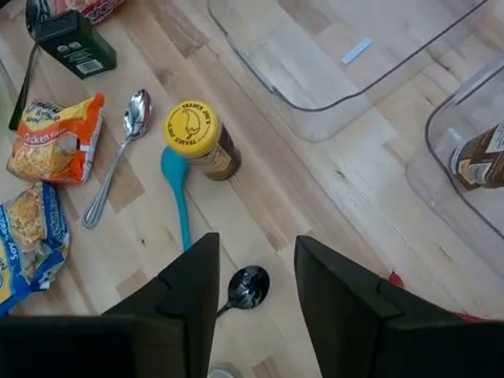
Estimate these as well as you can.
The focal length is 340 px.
Question: Suppose the brown snack packet at <503, 159> stays put and the jar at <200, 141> gets nudged away from it. Seen from the camera, does the jar slide left or right?
Answer: Left

Question: Suppose a calibration error shifted a marker from the jar to the brown snack packet at <503, 159>. In which direction is the shift, right or left?
Answer: Right

